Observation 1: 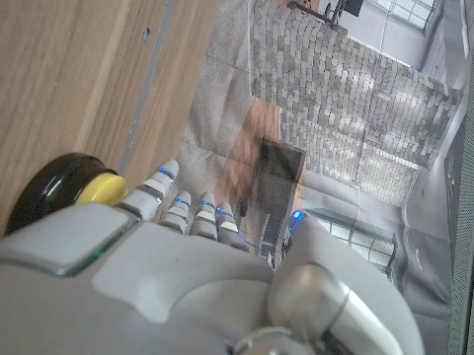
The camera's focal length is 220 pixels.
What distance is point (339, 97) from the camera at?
63.5 centimeters.
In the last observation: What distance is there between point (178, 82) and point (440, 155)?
79.9 centimeters.
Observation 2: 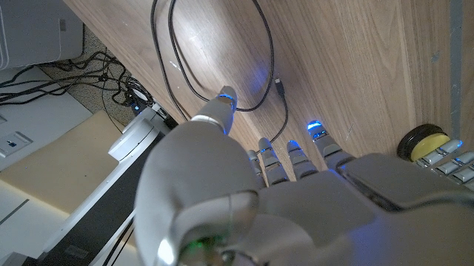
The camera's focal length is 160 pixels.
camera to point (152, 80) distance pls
26.9 centimeters.
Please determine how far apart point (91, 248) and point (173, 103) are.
45.1 centimeters.
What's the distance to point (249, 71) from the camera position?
27.5 centimeters.
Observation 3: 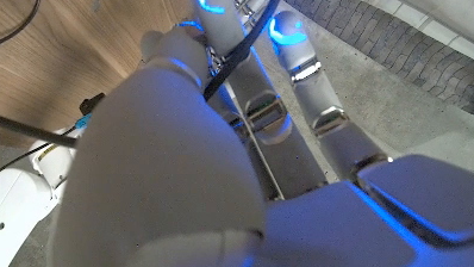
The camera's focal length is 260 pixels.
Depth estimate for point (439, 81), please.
84.0 centimeters.
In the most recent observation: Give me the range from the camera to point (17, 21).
30.1 centimeters.
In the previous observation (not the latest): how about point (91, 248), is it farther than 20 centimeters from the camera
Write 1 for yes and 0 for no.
1
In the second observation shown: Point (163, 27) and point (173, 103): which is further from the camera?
Point (173, 103).
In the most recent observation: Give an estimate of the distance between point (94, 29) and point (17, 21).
13.5 centimeters.
